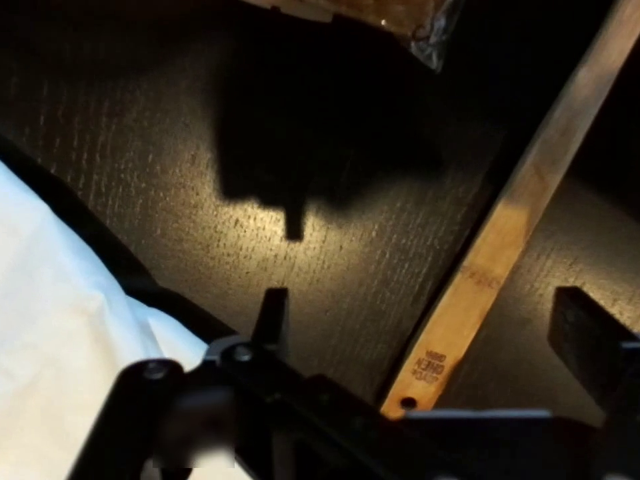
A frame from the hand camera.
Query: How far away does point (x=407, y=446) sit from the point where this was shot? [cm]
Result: Depth: 7.7 cm.
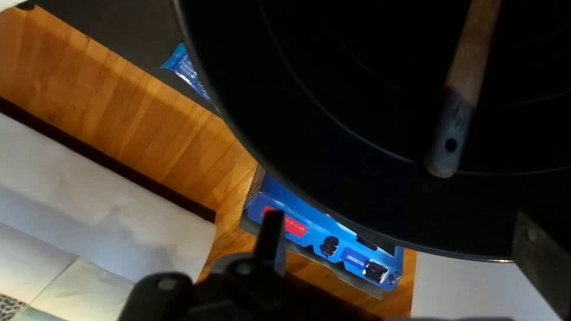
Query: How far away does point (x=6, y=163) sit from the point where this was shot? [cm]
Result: Depth: 161.9 cm.
